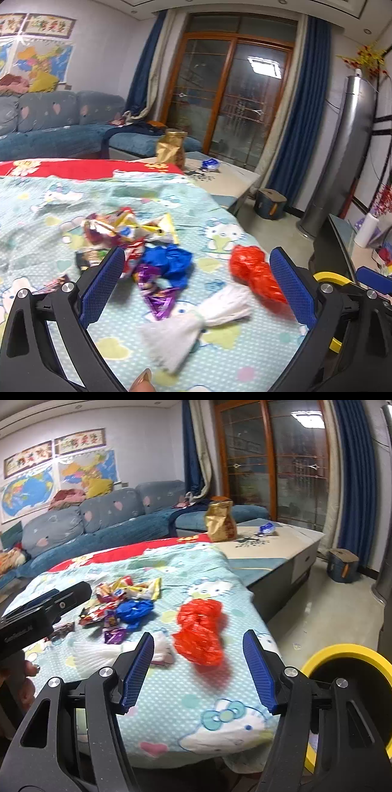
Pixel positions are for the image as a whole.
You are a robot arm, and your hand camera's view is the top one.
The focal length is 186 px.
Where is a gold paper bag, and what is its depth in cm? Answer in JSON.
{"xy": [172, 147], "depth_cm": 104.5}
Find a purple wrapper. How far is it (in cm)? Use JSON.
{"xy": [158, 297], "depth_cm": 19.0}
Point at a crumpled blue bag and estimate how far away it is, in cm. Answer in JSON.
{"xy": [170, 264], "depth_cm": 23.5}
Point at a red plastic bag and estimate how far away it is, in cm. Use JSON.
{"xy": [255, 273], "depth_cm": 22.8}
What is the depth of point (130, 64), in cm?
251.9
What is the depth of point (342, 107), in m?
1.246
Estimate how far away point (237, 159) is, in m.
2.473
